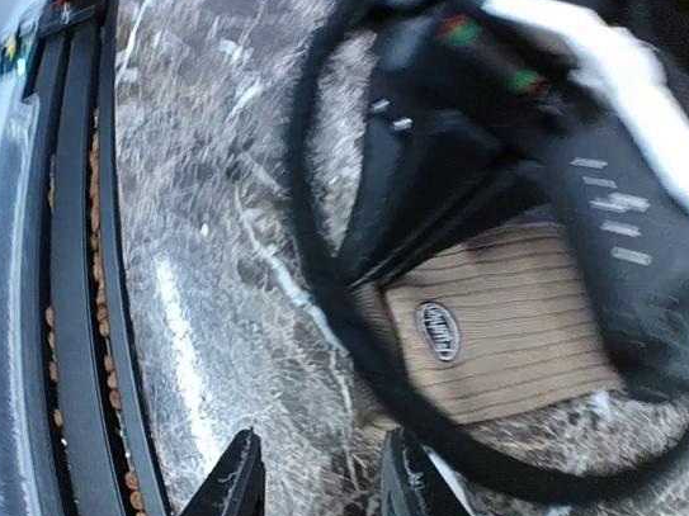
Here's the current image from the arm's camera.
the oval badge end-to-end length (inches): 1
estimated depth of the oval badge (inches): 6
